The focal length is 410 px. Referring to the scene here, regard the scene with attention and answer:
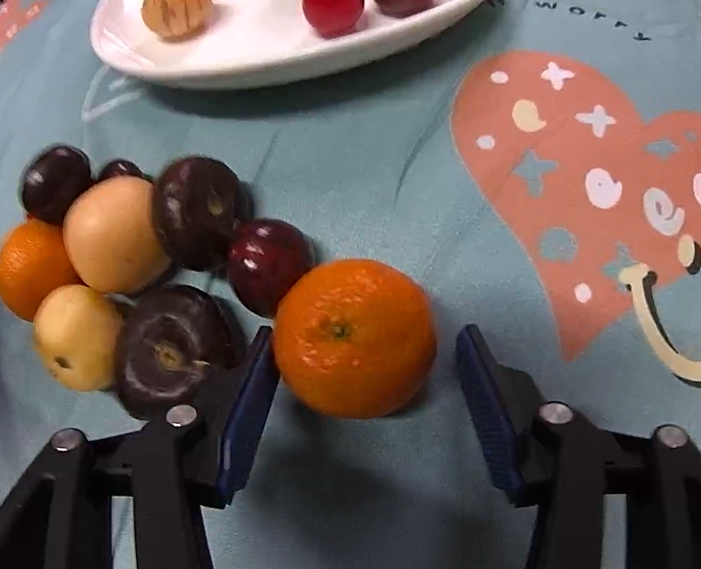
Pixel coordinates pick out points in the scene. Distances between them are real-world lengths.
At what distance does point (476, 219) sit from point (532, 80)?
0.078 meters

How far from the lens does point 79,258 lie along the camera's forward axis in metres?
0.126

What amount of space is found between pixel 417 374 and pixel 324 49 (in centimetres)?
11.3

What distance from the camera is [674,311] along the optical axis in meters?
0.118

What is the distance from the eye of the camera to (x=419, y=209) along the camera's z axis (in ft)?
0.475

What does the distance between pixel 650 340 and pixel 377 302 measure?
0.102m

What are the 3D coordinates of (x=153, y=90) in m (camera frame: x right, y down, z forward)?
(-0.108, -0.101, 0.185)

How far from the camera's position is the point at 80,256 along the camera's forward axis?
0.125m

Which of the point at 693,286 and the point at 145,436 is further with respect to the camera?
the point at 693,286

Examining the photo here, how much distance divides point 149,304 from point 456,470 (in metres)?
0.113

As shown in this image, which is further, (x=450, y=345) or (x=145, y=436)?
(x=450, y=345)

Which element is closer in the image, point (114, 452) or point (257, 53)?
point (114, 452)

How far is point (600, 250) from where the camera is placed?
0.130 m

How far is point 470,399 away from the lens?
0.353 ft

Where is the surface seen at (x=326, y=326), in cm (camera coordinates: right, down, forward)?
(-0.6, 1.0, 10.2)

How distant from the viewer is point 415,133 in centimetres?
15.5

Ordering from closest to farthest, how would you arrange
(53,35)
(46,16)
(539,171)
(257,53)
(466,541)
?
(466,541) → (539,171) → (257,53) → (53,35) → (46,16)

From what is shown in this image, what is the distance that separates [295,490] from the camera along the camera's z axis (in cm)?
12.2

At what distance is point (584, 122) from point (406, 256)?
98 millimetres

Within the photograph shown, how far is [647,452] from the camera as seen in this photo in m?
0.065

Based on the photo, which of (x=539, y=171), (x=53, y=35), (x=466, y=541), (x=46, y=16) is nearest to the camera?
(x=466, y=541)

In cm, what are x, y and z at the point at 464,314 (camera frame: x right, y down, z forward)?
(3.8, 1.0, 13.3)

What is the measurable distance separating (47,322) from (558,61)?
24.3 cm
